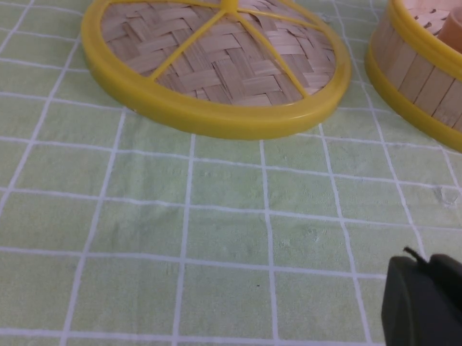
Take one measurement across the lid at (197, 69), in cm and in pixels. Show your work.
Real span ~ 20.3 cm
Opposite edges: (91, 69), (350, 69)
Apparent span = 350 - 91 = 259 px
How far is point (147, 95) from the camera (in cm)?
27.9
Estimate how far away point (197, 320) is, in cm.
20.1
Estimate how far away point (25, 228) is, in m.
0.215
